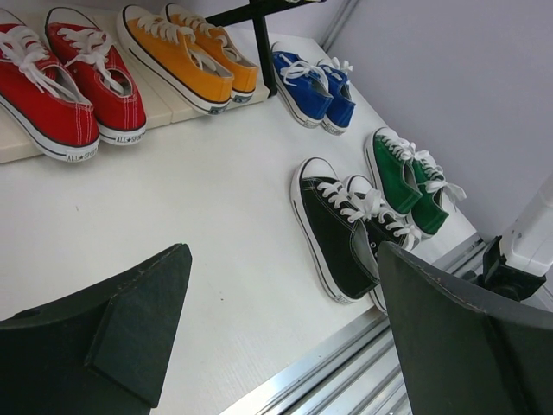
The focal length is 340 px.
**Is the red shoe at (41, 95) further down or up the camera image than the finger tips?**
up

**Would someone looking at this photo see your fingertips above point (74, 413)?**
yes

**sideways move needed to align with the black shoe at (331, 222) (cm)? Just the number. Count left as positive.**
-7

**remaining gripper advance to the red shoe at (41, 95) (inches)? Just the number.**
10

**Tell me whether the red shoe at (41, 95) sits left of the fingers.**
yes

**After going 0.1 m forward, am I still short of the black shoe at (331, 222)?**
yes

